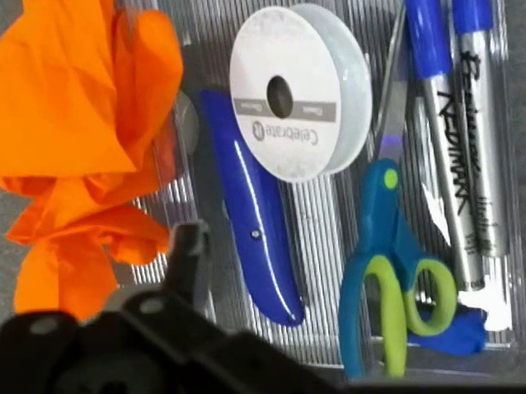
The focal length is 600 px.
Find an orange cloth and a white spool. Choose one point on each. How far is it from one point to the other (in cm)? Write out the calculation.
Orange cloth: at (56, 110), depth ≈ 25.2 cm
White spool: at (298, 58), depth ≈ 26.3 cm
Offset in the image plane ≈ 10.4 cm
Depth offset = 26.3 - 25.2 = 1.1 cm
Total distance = √(offset in the image plane² + depth offset²) = √(10.4² + 1.1²) = 10.5 cm
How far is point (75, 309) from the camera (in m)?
0.324
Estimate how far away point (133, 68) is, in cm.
26.8
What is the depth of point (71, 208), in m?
0.277
